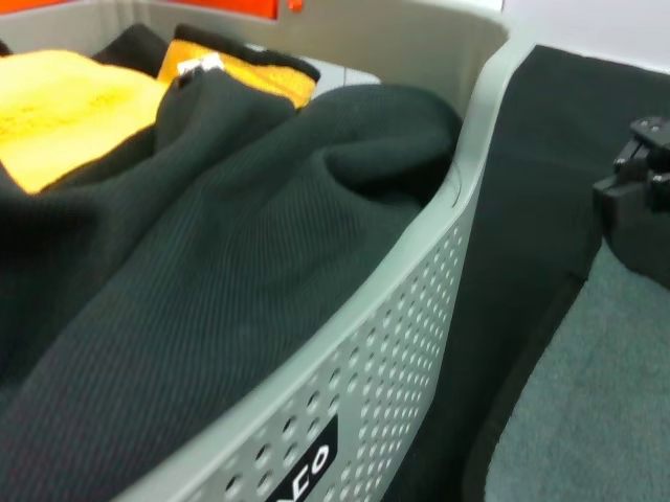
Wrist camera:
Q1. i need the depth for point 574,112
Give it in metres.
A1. 0.691 metres

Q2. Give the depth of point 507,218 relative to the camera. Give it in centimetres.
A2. 50.8 centimetres

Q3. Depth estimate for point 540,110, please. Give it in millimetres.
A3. 693 millimetres

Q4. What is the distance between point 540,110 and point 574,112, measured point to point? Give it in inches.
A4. 1.4 inches

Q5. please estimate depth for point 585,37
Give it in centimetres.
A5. 81.4 centimetres

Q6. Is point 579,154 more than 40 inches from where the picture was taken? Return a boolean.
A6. false

